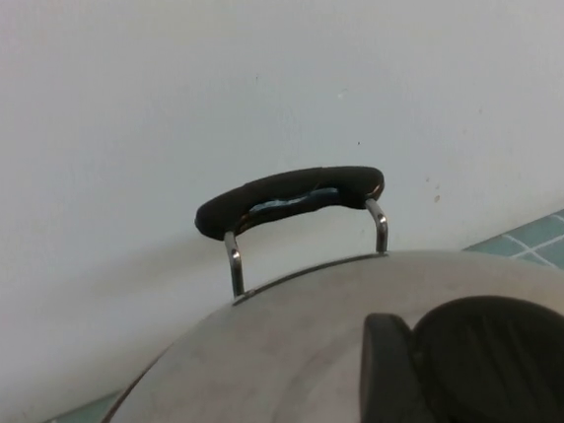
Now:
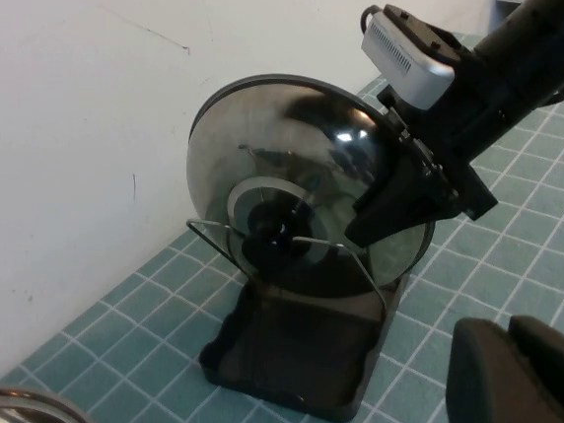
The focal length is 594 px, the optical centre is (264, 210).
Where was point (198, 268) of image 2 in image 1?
out of view
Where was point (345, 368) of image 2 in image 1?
out of view
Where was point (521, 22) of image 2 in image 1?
moved
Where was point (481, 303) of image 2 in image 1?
out of view
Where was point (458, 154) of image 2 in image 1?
moved
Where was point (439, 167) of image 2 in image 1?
moved
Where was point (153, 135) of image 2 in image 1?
out of view
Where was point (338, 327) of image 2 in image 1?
out of view
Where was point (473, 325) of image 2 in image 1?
on the gripper
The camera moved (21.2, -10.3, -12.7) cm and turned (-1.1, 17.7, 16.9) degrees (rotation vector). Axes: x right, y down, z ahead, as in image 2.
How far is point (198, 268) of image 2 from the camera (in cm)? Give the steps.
Same point in image 1: out of view, so can't triangulate
Depth by eye ~ 65.5 cm
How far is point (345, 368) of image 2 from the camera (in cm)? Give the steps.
Same point in image 1: out of view, so can't triangulate
Depth by eye ~ 51.2 cm
